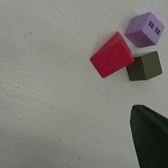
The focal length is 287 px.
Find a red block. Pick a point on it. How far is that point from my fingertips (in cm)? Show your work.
Where the fingertips would meet: pixel (41, 125), depth ≈ 14.8 cm
Red block: pixel (111, 55), depth ≈ 32.1 cm
Forward = object depth - fingertip depth = 32.1 - 14.8 = 17.3 cm
Right of the fingertips ≈ 6.9 cm
Down from the fingertips ≈ -5.0 cm
Distance = √(forward² + right² + down²) = √(17.3² + 6.9² + (-5.0)²) = 19.3 cm
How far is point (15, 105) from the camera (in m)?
0.278
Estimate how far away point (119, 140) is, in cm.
34.2
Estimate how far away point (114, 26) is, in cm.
34.8
